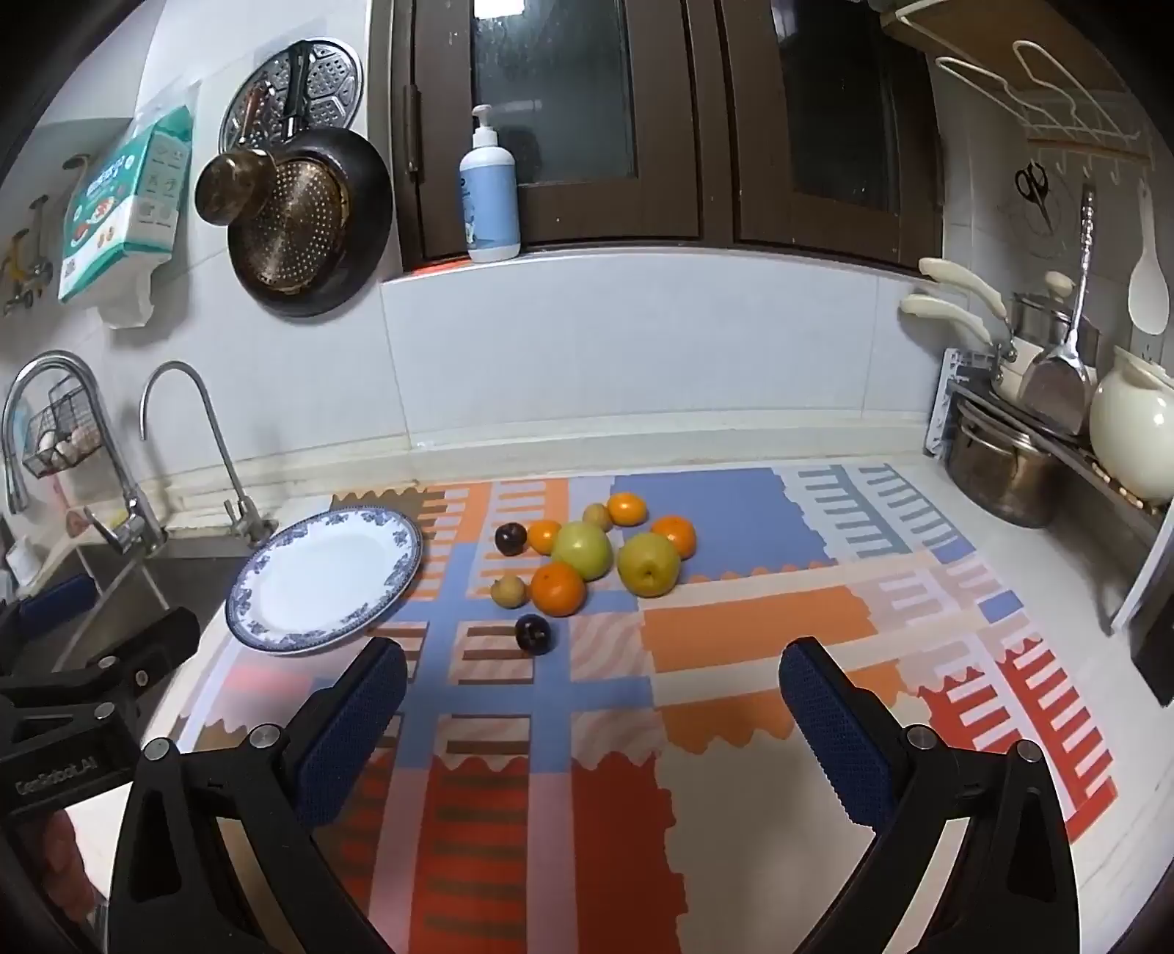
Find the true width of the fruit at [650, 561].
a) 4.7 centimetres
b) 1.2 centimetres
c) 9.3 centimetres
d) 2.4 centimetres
a

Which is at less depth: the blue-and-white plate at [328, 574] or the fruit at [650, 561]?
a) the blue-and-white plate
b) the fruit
b

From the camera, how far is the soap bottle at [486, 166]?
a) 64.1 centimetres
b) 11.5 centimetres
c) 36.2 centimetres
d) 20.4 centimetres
c

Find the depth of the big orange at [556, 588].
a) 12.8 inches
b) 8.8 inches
a

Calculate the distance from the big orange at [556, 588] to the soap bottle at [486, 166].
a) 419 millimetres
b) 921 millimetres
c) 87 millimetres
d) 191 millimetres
a

